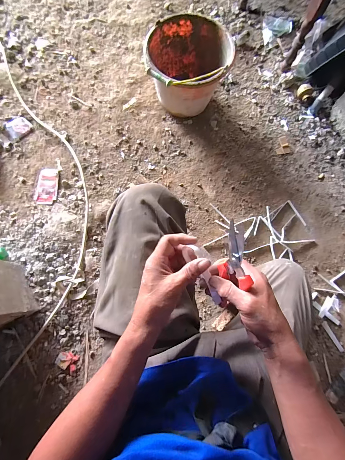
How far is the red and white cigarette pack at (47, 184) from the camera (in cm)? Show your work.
Edge pixels: (48, 168), (44, 204)
Actual span ≈ 12.1 cm
Apparent span = √((48 − 44)² + (204 − 168)²) = 36 px
Focal length ≈ 250 px
Distance = focal length × actual span ÷ apparent span = 250 × 12.1 ÷ 36 = 84.0 cm
